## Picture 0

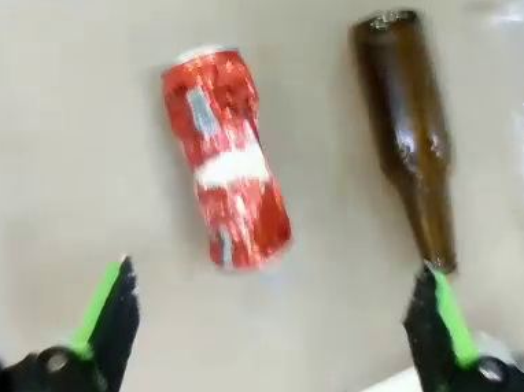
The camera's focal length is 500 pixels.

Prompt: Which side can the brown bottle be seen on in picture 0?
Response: Right.

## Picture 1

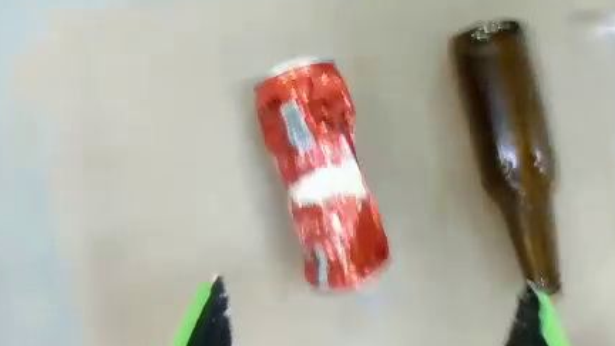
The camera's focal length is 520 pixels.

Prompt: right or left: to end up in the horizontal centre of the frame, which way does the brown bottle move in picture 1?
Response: Left.

